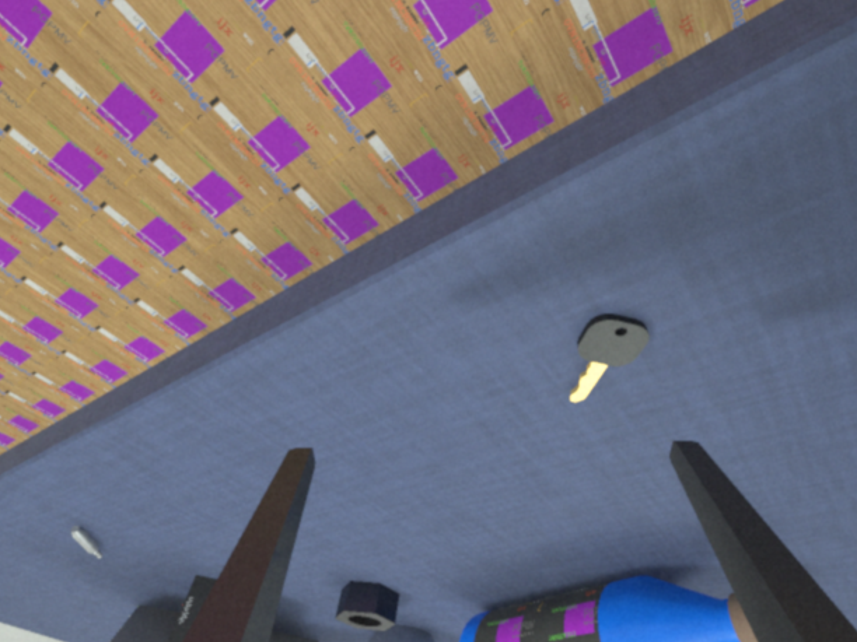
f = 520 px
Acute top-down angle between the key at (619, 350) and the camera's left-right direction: 79°
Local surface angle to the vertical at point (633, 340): 89°
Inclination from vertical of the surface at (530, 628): 10°
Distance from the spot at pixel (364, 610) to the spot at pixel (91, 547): 196 mm
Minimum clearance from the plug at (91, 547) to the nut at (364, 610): 175 mm
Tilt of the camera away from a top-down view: 45°
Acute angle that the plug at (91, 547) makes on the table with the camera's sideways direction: 85°
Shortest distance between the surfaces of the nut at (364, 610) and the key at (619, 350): 247 mm
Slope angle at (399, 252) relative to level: 89°
